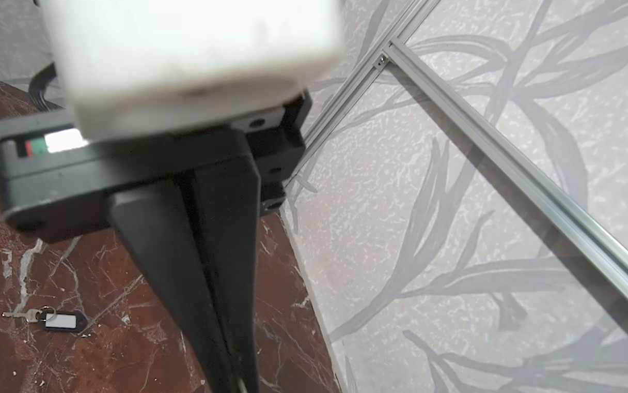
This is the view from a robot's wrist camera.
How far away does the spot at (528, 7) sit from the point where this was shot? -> approx. 61.4 cm
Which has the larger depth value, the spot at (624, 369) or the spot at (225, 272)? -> the spot at (624, 369)
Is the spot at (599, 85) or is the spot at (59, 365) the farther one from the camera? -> the spot at (599, 85)
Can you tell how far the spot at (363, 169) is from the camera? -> approx. 74.2 cm
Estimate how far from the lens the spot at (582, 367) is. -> approx. 43.6 cm
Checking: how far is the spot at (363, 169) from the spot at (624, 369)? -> approx. 45.3 cm
